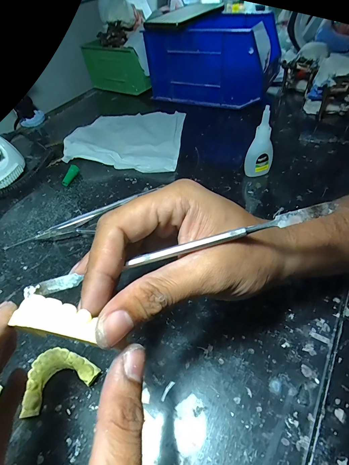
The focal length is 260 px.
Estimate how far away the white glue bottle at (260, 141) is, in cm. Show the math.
Endpoints: (269, 106), (246, 176)
Actual span ~ 8.9 cm
Span in the image = sqrt((269 - 246)**2 + (176 - 106)**2) = 74 px
Distance = focal length * actual span / span in the image = 260 * 8.9 / 74 = 31.3 cm
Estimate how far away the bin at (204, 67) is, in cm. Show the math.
Endpoints: (147, 60), (280, 60)
Actual span ~ 24.9 cm
Span in the image = 280 - 147 = 133 px
Distance = focal length * actual span / span in the image = 260 * 24.9 / 133 = 48.7 cm
